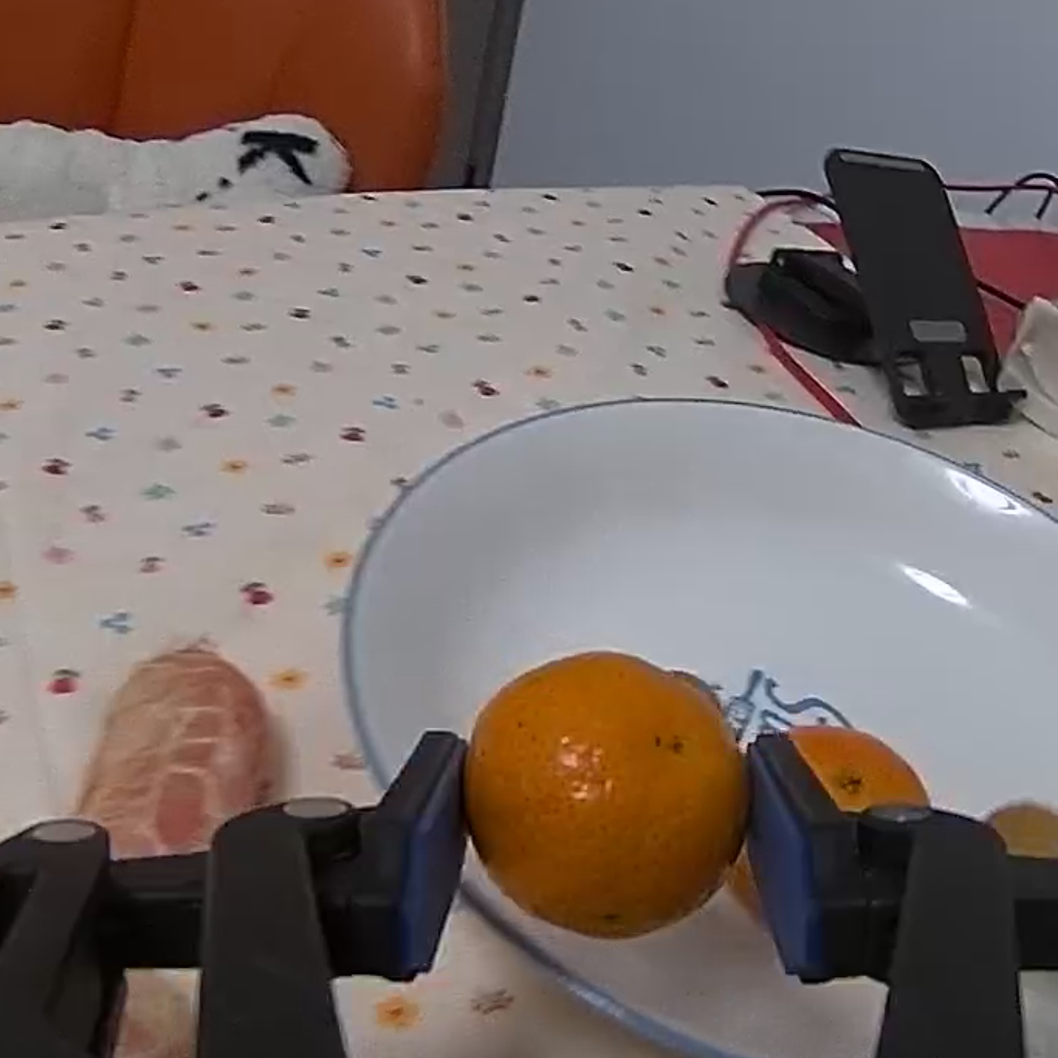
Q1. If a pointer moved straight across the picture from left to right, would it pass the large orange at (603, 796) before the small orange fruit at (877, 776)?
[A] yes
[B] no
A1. A

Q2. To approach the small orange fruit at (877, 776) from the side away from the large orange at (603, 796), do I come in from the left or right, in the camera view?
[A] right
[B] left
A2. A

